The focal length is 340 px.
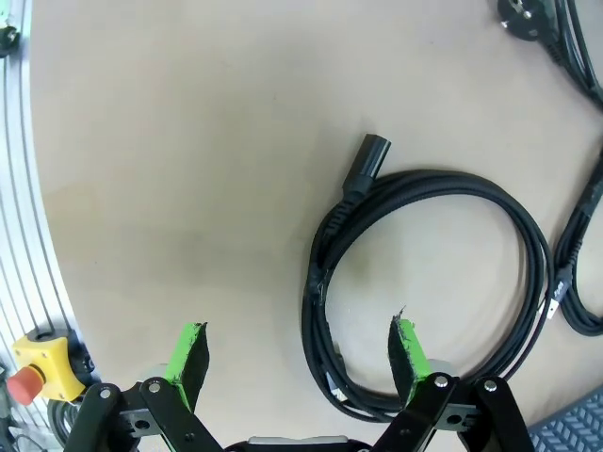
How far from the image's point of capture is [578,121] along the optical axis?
0.179m

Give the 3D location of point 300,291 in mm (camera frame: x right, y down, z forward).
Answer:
(-1, 32, 190)

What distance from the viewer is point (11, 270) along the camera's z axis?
31.9 cm

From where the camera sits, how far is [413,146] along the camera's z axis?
7.01 inches

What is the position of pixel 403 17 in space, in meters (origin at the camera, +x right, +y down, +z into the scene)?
(0.059, -0.126, 0.163)

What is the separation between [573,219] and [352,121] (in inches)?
6.65

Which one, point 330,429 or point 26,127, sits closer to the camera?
point 330,429

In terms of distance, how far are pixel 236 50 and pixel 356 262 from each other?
5.31 inches

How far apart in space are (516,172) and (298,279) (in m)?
0.153

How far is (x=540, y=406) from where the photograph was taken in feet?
0.743

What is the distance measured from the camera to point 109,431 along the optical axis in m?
0.072

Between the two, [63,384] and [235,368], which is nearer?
[235,368]

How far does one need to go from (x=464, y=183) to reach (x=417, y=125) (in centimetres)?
4.1

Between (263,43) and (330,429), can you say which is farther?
(330,429)

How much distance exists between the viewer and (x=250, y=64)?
0.165m

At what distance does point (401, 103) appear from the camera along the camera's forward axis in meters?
0.173

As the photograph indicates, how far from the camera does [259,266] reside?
186 mm
